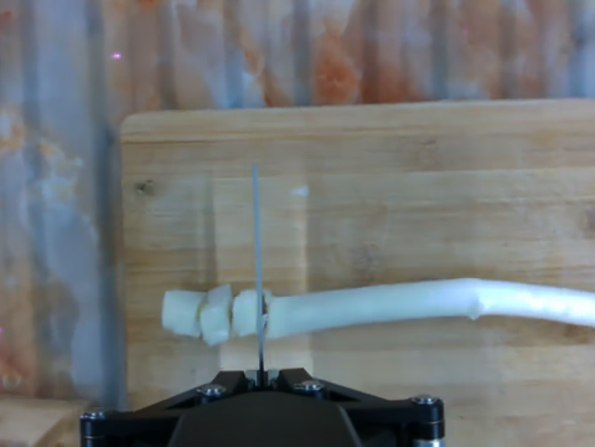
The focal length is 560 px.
what depth is the point at x=506, y=232 at
Measure in inches. Round it. Answer: 13
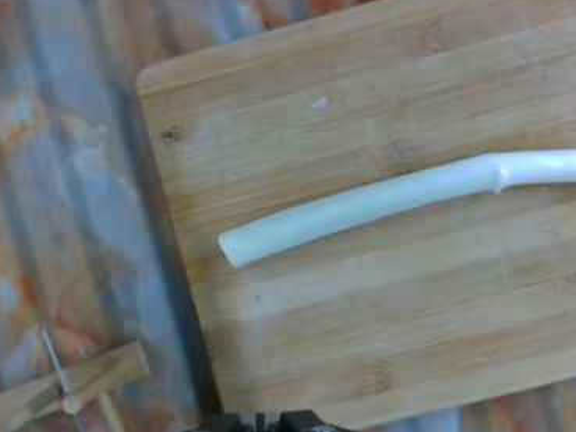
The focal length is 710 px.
what depth is the point at x=526, y=194 at
Measure in inches. Round it. Answer: 16
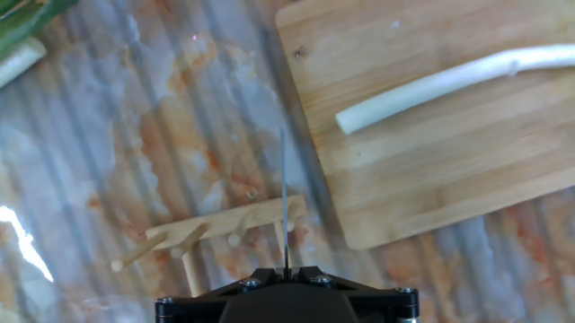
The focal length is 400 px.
what depth is the point at x=241, y=269 at
Measure in inches. Round it. Answer: 16
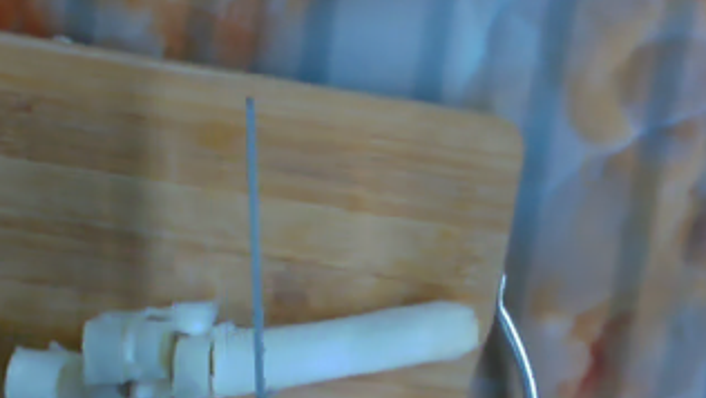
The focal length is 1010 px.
what depth is the point at x=468, y=218 at
Measure in inches. Round it. Answer: 13
